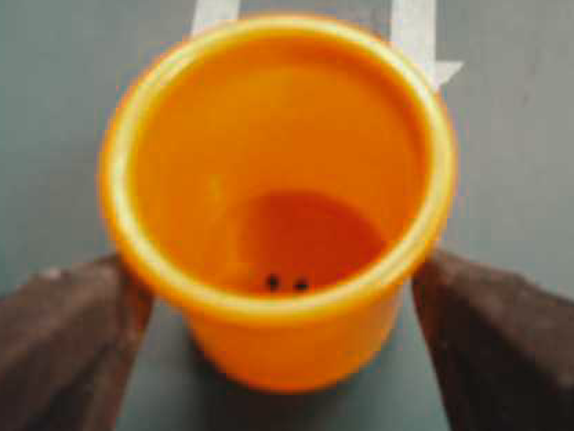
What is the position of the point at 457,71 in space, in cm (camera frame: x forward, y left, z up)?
(22.0, -4.3, 3.6)

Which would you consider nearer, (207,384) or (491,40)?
(207,384)

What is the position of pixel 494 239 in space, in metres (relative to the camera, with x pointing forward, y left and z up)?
(0.196, -0.046, -0.005)

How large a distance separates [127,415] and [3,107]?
0.089 metres

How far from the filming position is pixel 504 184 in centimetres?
20.3

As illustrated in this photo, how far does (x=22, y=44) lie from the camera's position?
0.760 ft

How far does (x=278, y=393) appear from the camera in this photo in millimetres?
181

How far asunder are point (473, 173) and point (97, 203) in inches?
3.48

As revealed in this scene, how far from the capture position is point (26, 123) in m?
0.218

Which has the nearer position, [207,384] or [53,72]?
[207,384]

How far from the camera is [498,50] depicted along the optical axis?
0.732 ft

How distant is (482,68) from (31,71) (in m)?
0.115

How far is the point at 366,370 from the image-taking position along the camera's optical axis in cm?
18.2

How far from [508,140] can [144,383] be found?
0.333ft

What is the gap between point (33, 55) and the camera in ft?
0.753

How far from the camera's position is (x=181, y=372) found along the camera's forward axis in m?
0.184

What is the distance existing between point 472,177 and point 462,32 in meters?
0.044

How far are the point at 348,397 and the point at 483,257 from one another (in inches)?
1.73

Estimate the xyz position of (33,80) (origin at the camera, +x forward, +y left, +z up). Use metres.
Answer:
(0.225, 0.065, 0.035)

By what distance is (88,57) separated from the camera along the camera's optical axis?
22.8 centimetres

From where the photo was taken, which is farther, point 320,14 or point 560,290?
point 320,14
